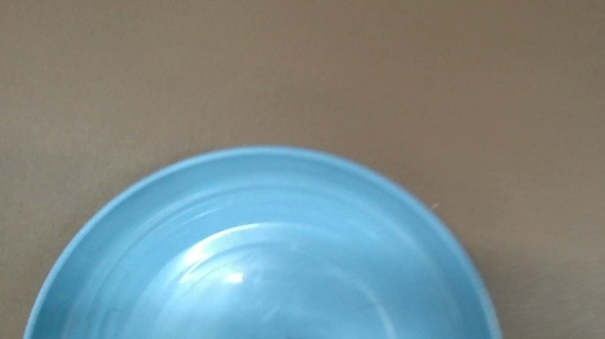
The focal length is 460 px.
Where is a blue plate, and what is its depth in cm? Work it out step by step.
Location: (237, 252)
Endpoints: (28, 326), (497, 326)
Apparent span = 497 - 28 = 469 px
Physical span ≈ 19.1 cm
Distance from the camera = focal length · physical span / apparent span = 460 · 19.1 / 469 = 18.7 cm
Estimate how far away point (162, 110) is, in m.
0.214
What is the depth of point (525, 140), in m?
0.224
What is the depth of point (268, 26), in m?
0.219
